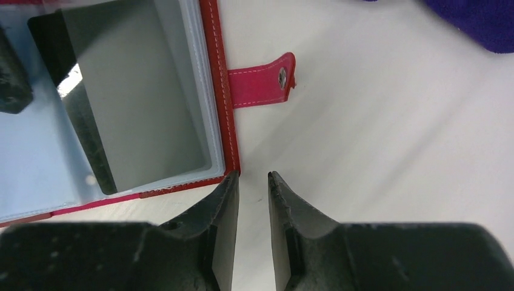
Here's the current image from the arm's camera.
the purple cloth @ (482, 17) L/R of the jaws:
right
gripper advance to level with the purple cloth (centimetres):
7.4
